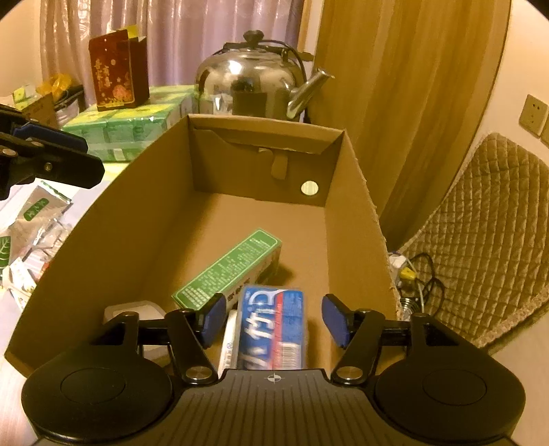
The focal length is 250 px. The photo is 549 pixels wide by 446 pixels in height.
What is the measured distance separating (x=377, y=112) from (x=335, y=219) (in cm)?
40.7

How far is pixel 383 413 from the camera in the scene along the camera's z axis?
0.042m

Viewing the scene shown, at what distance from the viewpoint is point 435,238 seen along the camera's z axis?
624mm

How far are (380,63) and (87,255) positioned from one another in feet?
2.084

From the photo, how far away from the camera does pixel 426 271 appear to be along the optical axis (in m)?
0.637

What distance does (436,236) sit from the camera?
2.030 feet

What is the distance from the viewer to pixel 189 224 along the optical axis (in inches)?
13.22

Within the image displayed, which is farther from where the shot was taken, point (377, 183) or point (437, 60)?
point (377, 183)

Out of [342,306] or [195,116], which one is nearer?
[342,306]

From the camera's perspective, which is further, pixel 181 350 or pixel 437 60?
pixel 437 60

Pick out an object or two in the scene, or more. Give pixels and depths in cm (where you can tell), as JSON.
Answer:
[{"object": "cardboard box", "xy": [103, 220], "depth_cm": 17.7}, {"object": "red gift box", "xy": [117, 77], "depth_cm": 35.7}, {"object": "desk", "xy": [117, 168]}, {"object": "steel kettle", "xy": [254, 86], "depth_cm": 40.1}, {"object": "long green carton", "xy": [230, 269], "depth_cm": 22.4}]

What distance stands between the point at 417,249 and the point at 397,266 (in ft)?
0.340

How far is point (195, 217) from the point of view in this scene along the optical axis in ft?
1.133

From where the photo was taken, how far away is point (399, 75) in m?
0.466

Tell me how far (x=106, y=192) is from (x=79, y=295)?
0.279 ft

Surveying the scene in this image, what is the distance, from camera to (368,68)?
466 millimetres

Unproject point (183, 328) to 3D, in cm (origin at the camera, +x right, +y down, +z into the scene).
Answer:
(-3.2, 3.2, 8.2)

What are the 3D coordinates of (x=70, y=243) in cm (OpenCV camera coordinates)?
(-14.2, 0.6, 13.8)
